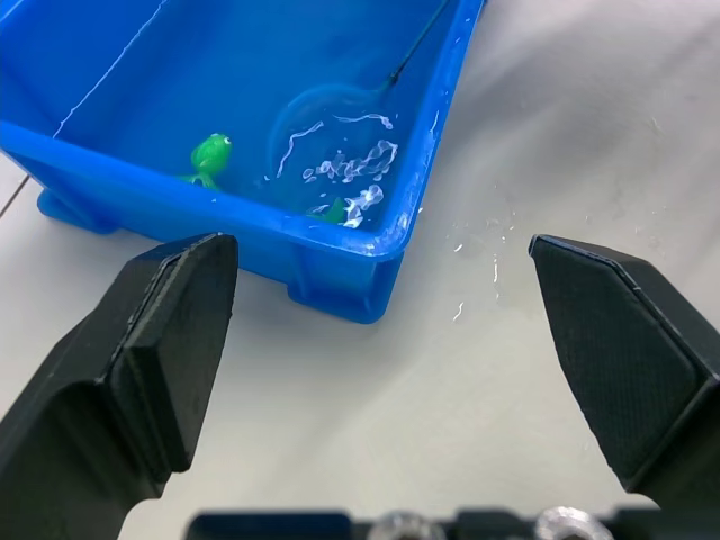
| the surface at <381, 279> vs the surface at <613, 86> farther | the surface at <613, 86> |
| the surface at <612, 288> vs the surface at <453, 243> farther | the surface at <453, 243> |
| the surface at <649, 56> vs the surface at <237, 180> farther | the surface at <649, 56> |
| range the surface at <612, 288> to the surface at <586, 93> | 11.2 in |
